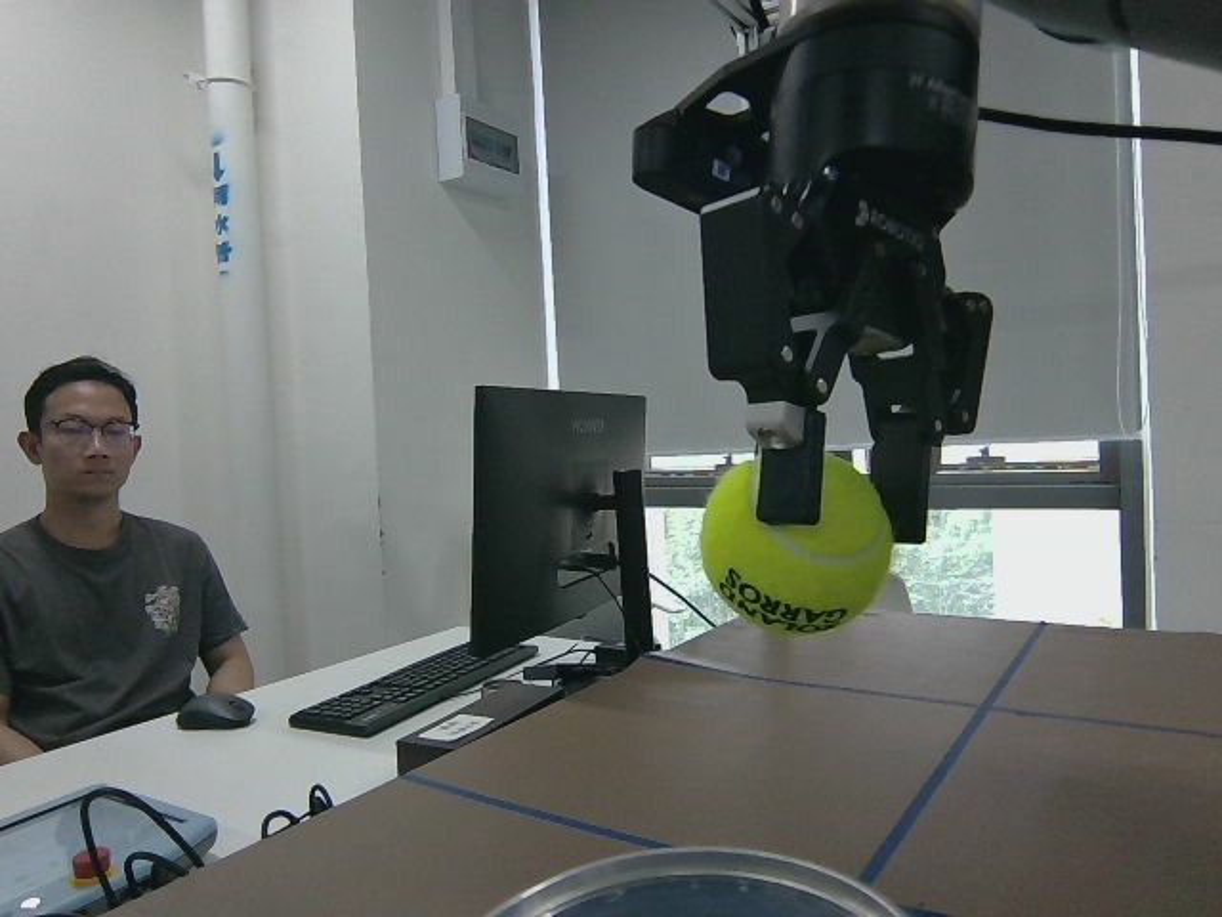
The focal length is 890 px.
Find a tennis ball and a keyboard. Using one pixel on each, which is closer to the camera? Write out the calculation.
Tennis ball: pixel (791, 577), depth ≈ 28.1 cm
Keyboard: pixel (371, 707), depth ≈ 123.5 cm
Depths: 28.1 < 123.5
Closer: tennis ball
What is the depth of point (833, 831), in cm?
62.7
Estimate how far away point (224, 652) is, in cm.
178.8
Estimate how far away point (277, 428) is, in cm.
254.0
